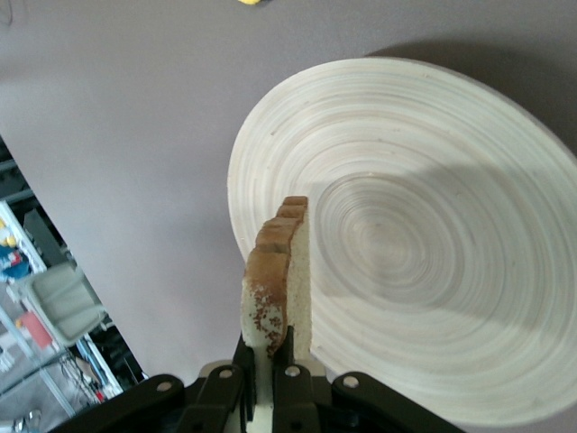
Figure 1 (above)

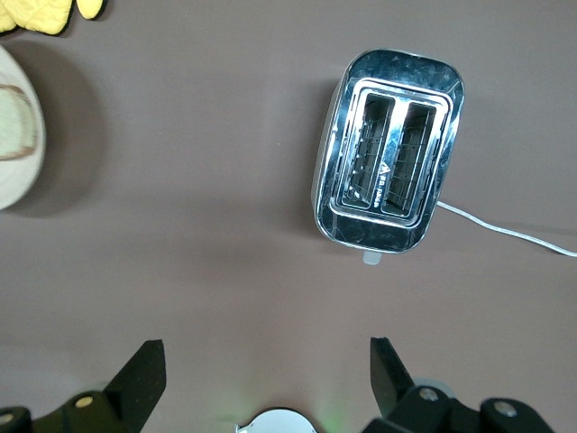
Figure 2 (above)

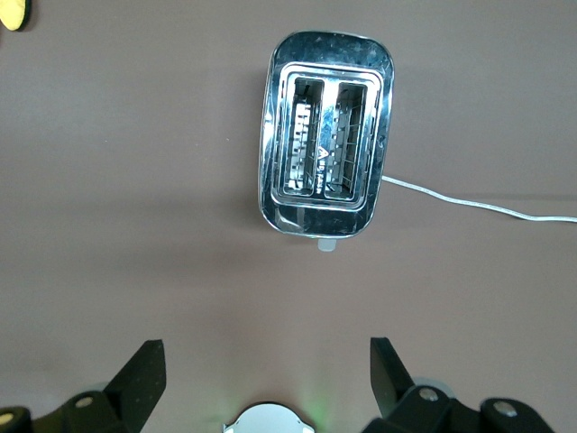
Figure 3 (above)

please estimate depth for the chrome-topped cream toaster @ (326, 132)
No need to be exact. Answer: about 43cm
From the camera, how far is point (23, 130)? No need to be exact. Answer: about 59cm
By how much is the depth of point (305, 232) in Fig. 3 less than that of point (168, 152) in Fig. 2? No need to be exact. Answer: 17cm
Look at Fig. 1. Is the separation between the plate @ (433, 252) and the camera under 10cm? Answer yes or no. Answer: no
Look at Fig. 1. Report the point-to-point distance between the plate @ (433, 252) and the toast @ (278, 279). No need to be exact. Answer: about 17cm
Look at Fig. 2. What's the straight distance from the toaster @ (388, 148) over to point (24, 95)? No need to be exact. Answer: about 59cm
